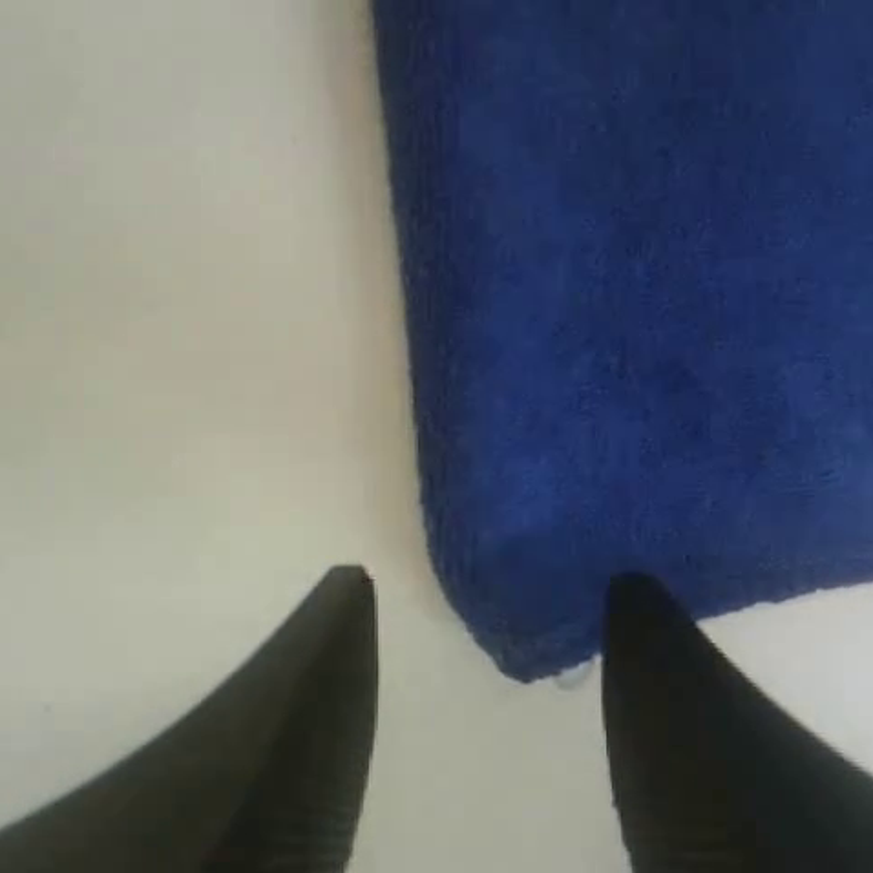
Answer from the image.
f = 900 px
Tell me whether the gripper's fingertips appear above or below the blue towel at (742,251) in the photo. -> Below.
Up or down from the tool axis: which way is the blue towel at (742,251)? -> Up.
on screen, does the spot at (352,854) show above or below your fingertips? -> Below.
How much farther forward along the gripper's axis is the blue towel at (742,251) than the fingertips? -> ~55 millimeters.
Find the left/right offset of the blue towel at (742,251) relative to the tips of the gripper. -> 45 millimeters to the right.
